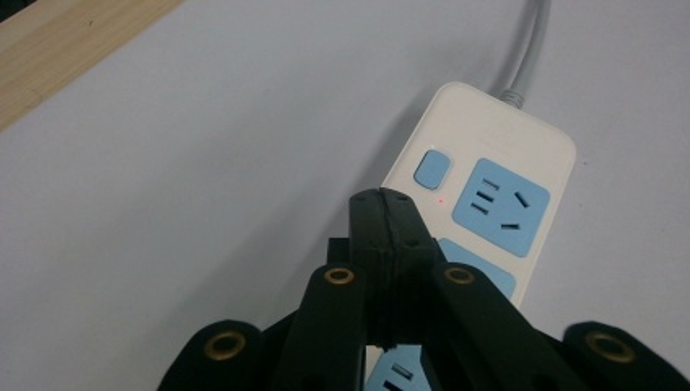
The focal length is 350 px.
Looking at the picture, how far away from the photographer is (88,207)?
17.4 centimetres

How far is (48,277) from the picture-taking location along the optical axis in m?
0.162

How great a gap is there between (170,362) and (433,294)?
0.136 meters

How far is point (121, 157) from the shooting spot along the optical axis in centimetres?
18.3

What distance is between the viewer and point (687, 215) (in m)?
0.184

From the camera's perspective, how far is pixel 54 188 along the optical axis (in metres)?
0.176

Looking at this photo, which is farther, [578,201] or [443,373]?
[578,201]

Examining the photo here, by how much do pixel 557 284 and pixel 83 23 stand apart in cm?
32.5

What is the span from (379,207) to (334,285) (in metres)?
0.036

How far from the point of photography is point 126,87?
19.7 cm

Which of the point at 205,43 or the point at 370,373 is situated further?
the point at 205,43

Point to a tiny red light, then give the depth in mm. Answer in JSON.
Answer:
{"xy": [440, 201], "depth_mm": 149}

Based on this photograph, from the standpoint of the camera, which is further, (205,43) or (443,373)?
(205,43)

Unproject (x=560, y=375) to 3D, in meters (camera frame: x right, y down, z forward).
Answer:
(0.029, 0.024, 0.047)

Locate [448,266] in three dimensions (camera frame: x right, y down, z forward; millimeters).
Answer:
(22, 15, 75)

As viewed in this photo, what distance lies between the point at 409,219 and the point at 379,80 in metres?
0.134

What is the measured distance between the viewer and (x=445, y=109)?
16.4 cm

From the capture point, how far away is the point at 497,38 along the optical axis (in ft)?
0.713

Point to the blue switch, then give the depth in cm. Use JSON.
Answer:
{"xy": [433, 168], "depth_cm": 15.4}
